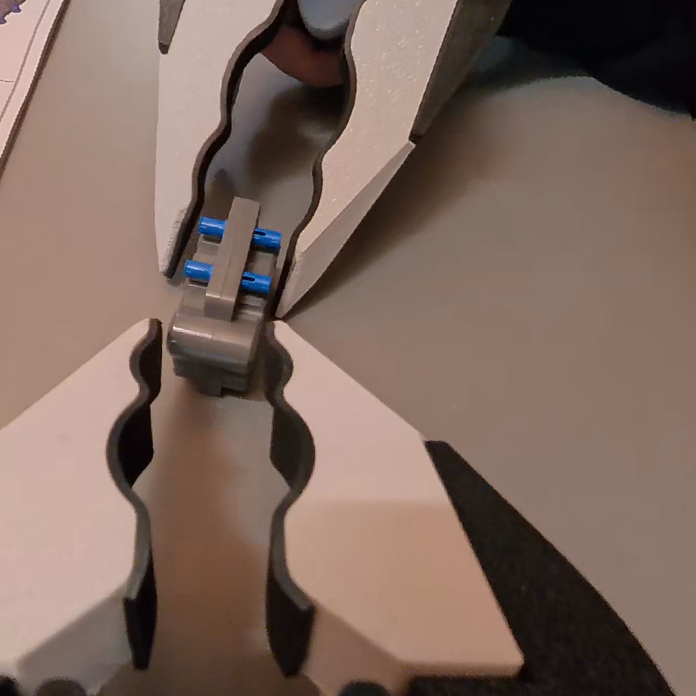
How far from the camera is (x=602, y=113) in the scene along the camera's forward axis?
0.954 feet

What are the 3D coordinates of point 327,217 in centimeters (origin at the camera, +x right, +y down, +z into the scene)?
(-0.9, -3.8, 18.0)

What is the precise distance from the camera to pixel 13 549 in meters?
0.066

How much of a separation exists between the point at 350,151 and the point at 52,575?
0.146 meters

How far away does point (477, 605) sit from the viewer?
0.073 meters

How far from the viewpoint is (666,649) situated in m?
0.173

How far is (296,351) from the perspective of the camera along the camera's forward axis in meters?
0.120

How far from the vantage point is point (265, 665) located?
141mm

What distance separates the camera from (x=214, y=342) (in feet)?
0.488

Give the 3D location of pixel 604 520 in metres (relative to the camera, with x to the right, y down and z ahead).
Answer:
(0.071, 0.052, 0.189)

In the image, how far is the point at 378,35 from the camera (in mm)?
174

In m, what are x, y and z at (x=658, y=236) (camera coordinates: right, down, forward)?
(0.111, -0.041, 0.258)

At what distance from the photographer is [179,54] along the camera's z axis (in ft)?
0.547
